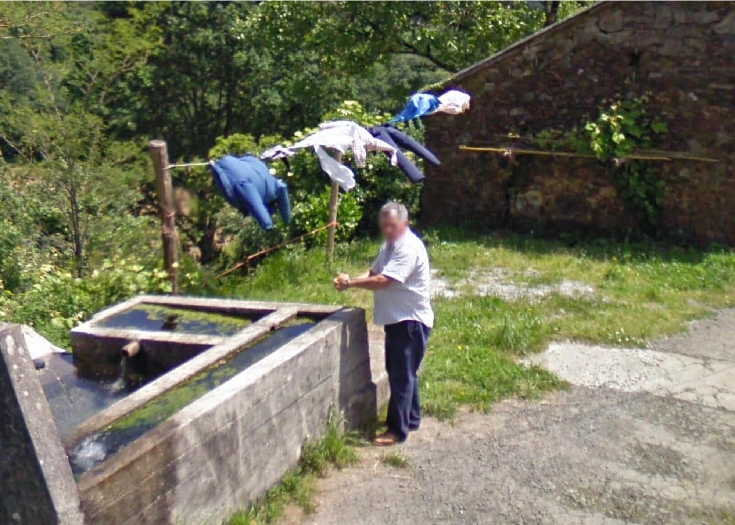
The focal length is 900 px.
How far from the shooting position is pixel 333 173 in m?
9.50

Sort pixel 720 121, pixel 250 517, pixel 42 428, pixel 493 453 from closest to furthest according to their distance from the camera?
pixel 42 428, pixel 250 517, pixel 493 453, pixel 720 121

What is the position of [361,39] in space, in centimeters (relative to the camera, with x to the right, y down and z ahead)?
(-13, -453, 1827)

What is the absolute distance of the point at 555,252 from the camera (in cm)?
1167

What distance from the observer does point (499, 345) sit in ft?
25.9

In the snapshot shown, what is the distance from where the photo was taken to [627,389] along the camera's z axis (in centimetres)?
716

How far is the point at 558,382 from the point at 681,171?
5.70 metres

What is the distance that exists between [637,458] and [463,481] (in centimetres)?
124

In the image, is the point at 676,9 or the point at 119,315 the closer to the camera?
the point at 119,315

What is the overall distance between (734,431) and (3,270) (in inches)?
300

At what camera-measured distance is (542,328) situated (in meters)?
8.35

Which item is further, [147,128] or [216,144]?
[147,128]

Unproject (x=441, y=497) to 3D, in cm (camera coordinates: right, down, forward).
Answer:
(44, 141, 538)

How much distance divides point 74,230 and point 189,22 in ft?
39.4

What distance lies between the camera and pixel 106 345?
6.47 meters

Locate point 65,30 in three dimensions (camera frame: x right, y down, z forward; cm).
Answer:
(-378, -291, 1126)

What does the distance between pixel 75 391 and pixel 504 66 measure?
8.39 meters

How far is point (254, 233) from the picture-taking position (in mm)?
12109

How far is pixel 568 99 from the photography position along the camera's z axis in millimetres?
12461

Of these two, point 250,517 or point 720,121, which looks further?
point 720,121

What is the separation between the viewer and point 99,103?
12844 mm

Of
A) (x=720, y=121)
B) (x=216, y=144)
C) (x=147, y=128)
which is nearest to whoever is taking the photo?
(x=720, y=121)

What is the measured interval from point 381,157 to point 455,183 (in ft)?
4.67
